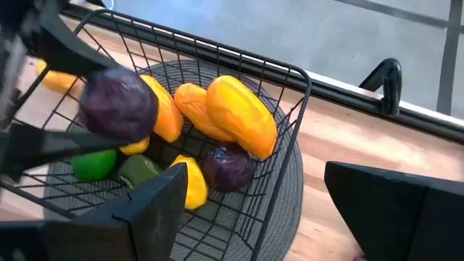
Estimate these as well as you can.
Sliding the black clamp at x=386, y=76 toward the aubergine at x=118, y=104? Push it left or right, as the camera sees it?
Left.
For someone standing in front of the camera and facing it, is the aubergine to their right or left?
Right.
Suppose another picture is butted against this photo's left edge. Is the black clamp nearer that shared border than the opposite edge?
No.
